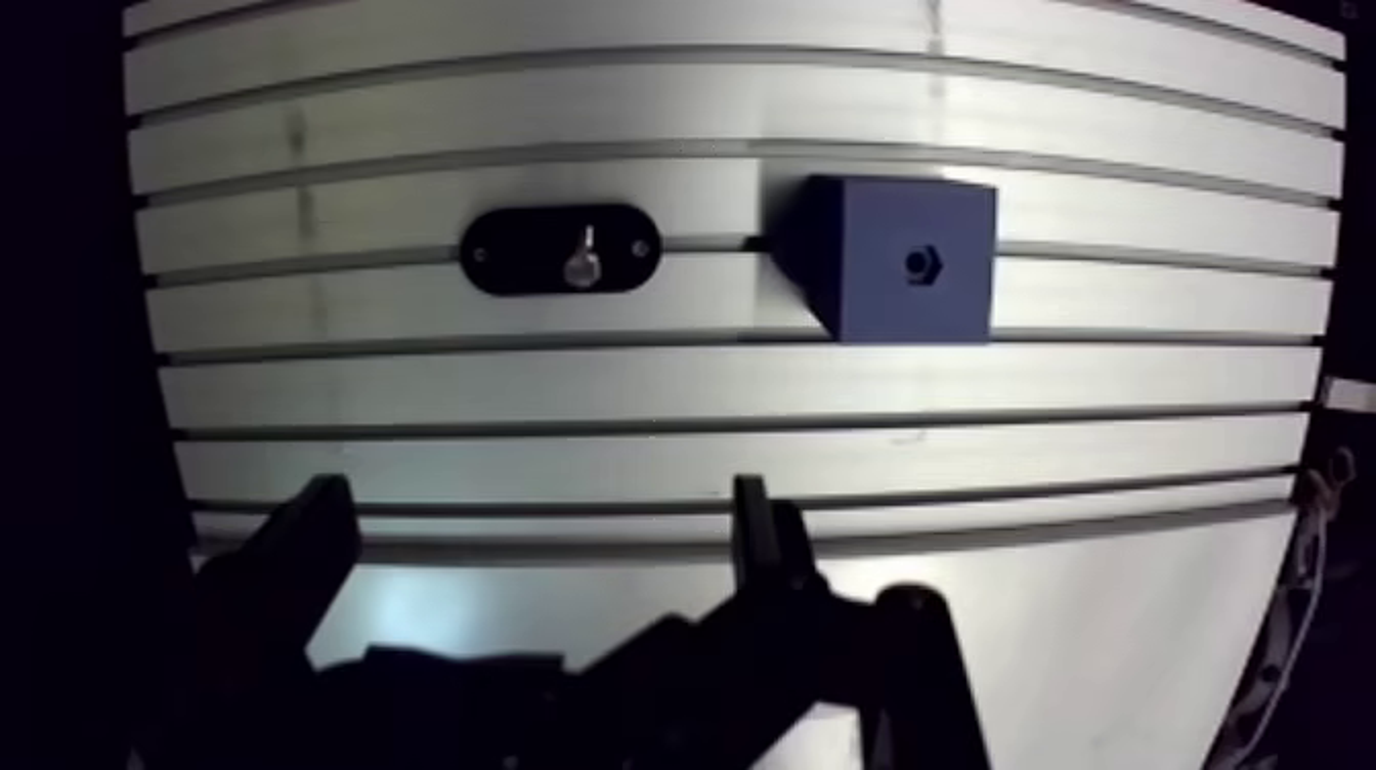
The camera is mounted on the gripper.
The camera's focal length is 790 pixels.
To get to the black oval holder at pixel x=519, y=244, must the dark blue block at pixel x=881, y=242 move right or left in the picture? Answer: Left
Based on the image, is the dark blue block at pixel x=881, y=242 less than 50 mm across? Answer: No
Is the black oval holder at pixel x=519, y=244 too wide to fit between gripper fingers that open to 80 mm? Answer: No
